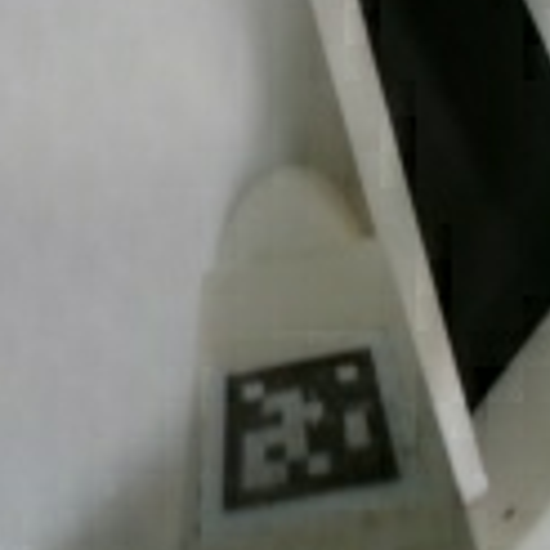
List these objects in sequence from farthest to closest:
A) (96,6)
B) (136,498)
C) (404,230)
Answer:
(136,498)
(96,6)
(404,230)

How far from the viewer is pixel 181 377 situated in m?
0.152

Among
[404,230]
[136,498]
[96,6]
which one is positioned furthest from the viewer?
[136,498]

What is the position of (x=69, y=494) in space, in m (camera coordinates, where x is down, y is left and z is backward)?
(0.027, 0.046, -0.157)

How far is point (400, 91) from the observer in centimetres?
13.9

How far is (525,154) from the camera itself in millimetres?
142

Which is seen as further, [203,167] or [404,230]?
[203,167]

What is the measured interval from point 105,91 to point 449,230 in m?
0.071

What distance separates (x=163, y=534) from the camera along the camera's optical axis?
15.9cm

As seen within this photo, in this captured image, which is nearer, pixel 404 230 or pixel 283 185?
pixel 404 230

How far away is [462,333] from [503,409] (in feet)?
0.039

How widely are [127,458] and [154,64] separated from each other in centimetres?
5.0

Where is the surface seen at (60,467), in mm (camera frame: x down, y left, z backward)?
(24, 47, -156)

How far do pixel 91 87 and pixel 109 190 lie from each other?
12 millimetres

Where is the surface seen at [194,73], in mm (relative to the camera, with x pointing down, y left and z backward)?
(-22, 16, -139)

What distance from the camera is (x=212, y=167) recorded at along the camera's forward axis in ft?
0.467

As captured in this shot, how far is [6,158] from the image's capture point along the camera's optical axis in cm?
14.2

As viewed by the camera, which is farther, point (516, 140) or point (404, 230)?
point (516, 140)

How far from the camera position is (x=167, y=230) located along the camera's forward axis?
0.145 meters

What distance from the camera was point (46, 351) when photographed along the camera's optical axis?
0.150 meters

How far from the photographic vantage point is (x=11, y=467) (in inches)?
6.13

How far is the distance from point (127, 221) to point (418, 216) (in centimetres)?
6.0
